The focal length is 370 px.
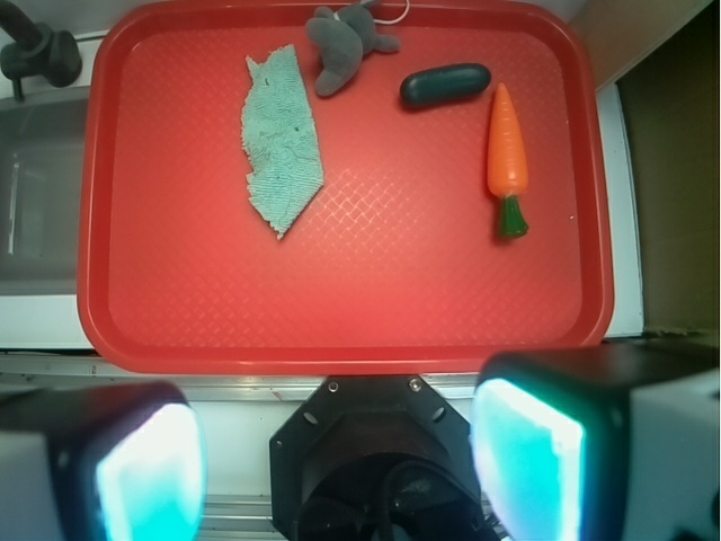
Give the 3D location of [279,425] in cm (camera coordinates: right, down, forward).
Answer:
(-4.7, 11.2, 27.7)

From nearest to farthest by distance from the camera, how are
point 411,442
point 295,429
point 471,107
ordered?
point 411,442
point 295,429
point 471,107

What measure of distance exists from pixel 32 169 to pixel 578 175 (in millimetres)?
450

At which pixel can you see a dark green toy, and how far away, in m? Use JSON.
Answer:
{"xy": [444, 86], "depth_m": 0.277}

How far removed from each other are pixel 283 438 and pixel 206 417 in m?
0.066

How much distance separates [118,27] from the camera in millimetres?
284

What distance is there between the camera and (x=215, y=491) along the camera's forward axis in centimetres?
27.2

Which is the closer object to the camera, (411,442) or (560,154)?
(411,442)

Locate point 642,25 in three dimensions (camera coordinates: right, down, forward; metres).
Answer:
(0.212, -0.177, 0.229)

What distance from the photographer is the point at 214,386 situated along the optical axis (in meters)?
0.278

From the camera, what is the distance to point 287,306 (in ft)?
0.920

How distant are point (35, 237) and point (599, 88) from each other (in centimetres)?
47.5

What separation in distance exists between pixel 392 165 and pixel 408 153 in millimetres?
16

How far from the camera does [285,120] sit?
0.924 feet

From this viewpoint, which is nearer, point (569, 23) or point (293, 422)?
point (293, 422)

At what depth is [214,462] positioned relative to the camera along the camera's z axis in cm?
27.4

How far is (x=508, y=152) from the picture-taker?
27.1cm

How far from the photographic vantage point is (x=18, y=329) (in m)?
0.278
